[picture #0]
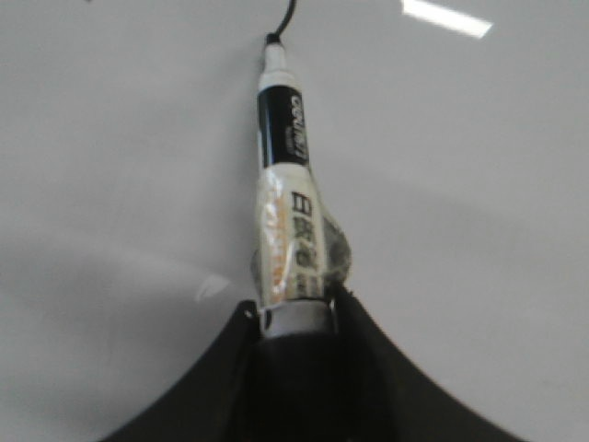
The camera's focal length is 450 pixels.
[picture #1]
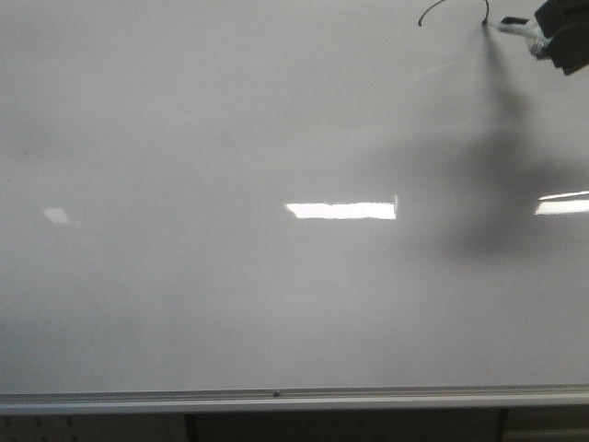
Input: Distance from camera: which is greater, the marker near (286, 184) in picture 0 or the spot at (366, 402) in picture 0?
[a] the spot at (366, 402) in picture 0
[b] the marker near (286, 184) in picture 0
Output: b
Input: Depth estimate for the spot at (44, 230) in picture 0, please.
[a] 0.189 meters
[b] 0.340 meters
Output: a
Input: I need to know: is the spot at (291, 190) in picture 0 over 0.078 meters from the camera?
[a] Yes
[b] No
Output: a
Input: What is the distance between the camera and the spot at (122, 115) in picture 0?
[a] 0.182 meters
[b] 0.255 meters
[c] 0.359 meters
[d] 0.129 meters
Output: a
